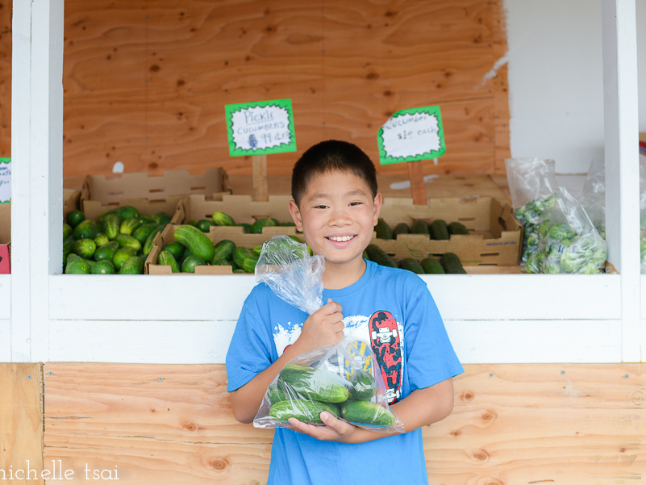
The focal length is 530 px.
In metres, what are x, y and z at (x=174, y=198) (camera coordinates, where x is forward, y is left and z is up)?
(2.93, 0.83, 0.25)

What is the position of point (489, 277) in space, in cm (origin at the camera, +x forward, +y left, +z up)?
(172, -55, -11)

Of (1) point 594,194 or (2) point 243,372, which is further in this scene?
(1) point 594,194

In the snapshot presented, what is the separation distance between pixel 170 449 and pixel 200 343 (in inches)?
14.9

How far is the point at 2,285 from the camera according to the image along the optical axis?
1.79m

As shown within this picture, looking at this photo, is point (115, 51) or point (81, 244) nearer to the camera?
point (81, 244)

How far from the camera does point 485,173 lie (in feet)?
11.5

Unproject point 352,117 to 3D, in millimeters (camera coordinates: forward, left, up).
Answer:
(3582, -204, 853)

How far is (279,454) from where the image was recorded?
53.8 inches

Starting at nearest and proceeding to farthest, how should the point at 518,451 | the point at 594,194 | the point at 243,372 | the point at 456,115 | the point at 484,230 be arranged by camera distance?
the point at 243,372, the point at 518,451, the point at 594,194, the point at 484,230, the point at 456,115

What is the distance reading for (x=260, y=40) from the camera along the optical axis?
362cm

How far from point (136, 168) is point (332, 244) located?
9.18ft

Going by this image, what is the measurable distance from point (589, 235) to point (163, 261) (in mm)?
1571

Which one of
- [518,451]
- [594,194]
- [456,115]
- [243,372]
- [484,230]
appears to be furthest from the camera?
[456,115]

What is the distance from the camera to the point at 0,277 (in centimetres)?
179

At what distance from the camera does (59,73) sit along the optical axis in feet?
6.02

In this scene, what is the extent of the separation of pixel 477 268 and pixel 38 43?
1709 mm

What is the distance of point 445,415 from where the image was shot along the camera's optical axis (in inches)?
52.1

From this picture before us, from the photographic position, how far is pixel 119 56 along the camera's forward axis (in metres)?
3.68

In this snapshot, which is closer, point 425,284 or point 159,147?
point 425,284

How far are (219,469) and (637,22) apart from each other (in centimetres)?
350

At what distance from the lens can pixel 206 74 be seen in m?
3.64

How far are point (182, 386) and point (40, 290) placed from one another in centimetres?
58
